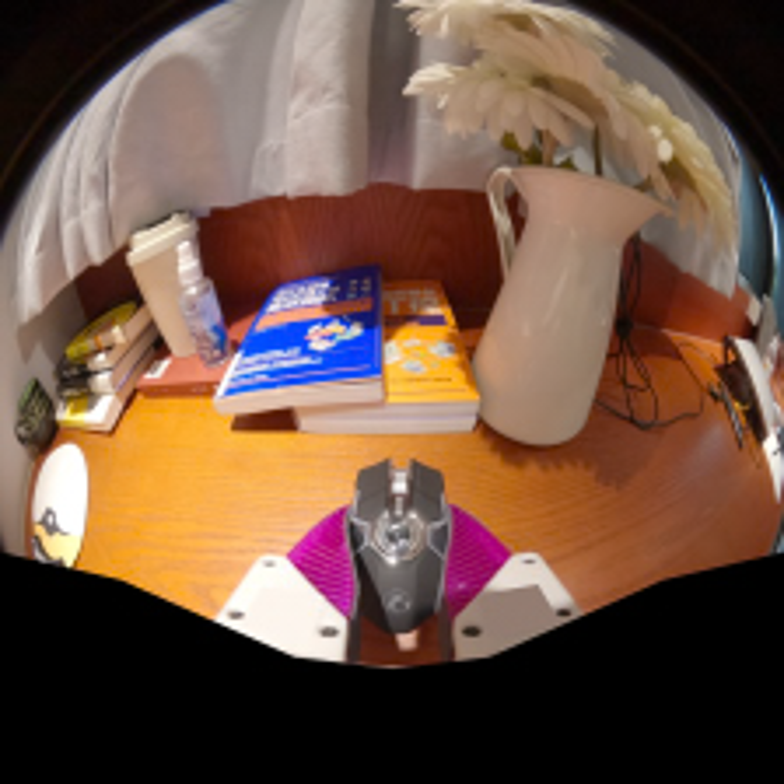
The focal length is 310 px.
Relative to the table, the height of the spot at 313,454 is 0.00 m.
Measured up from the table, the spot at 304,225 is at 0.13 m.
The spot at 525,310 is 0.11 m above the table.
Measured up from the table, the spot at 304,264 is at 0.07 m.
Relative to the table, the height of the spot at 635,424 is 0.00 m.
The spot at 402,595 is 0.08 m above the table.
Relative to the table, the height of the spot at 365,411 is 0.03 m.
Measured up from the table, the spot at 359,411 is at 0.03 m.
